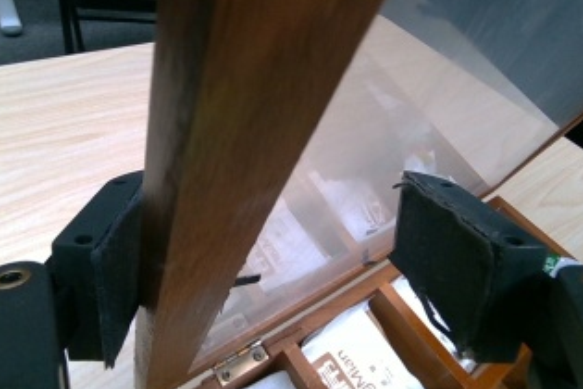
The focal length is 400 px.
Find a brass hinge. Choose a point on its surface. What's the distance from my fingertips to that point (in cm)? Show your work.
Where the fingertips would meet: pixel (278, 206), depth ≈ 11.4 cm
Brass hinge: pixel (250, 356), depth ≈ 17.2 cm
Ahead = object depth − fingertip depth = 17.2 − 11.4 = 5.8 cm
Right of the fingertips ≈ -0.7 cm
Down from the fingertips ≈ 6.8 cm
Distance = √(ahead² + right² + down²) = √(5.8² + (-0.7)² + 6.8²) = 9.0 cm
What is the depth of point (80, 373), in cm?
20.0
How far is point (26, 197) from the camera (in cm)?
26.3
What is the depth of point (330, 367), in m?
0.189
